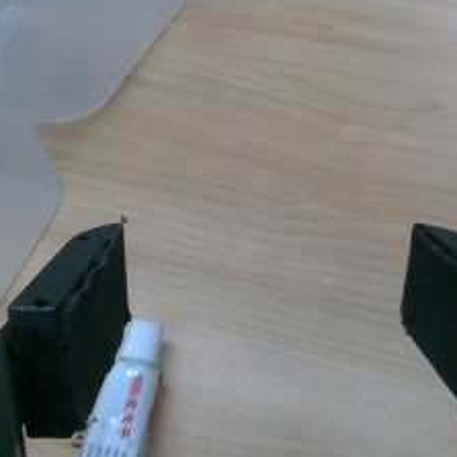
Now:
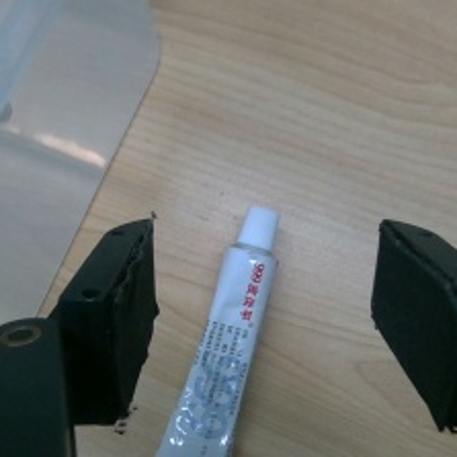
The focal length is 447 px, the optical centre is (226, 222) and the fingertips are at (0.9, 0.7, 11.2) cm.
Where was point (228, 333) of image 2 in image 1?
[105, 456]
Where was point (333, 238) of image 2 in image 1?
[223, 349]
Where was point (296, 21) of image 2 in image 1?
[183, 163]
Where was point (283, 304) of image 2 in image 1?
[175, 423]
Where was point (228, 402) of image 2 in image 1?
out of view
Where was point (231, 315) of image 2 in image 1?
[108, 434]
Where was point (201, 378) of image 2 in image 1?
out of view
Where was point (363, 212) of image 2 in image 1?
[252, 320]
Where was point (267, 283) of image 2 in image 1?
[148, 396]
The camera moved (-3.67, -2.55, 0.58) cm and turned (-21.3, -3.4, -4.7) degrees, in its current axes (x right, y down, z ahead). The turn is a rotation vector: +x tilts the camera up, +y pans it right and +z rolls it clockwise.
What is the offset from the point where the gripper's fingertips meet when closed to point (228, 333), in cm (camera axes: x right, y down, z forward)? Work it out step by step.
Match in image 1: (105, 456)
Lens distortion: small
Corrected for the turn = (105, 456) rotated by (21.3, 3.4, 4.7) degrees = (134, 262)
Parallax in x = 134 - 228 = -94 px
Pixels from centre = 134 - 226 = -92 px
Depth = (focal length * move right - pixels from centre * move ahead) / parallax = (447 * (-3.67) - (-92) * 0.58) / (-94) = (-1640.49 - (-53.36)) / (-94) = -1587.13 / (-94) = 16.9 cm
Right of the camera = (x - centre x) * depth / focal length = (228 - 226) * 16.9 / 447 = 0.1 cm
Down from the camera = (y - centre y) * depth / focal length = (333 - 222) * 16.9 / 447 = 4.2 cm
Offset = (right, down, depth) - fingertips = (0.1, 4.2, 16.9) - (0.9, 0.7, 11.2) = (-0.8, 3.5, 5.7) cm
Between the fingers? no
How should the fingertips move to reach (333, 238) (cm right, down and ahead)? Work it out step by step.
Match in image 1: (223, 349)
Lens distortion: small
Corrected for the turn = (223, 349) rotated by (21.3, 3.4, 4.7) degrees = (246, 180)
Parallax in x = 246 - 333 = -87 px
Pixels from centre = 246 - 226 = 20 px
Depth = (focal length * move right - pixels from centre * move ahead) / parallax = (447 * (-3.67) - 20 * 0.58) / (-87) = (-1640.49 - 11.6) / (-87) = -1652.09 / (-87) = 19.0 cm
Right of the camera = (x - centre x) * depth / focal length = (333 - 226) * 19.0 / 447 = 4.5 cm
Down from the camera = (y - centre y) * depth / focal length = (238 - 222) * 19.0 / 447 = 0.7 cm
Offset = (right, down, depth) - fingertips = (4.5, 0.7, 19.0) - (0.9, 0.7, 11.2) = (3.6, 0.0, 7.8) cm
Between the fingers? no
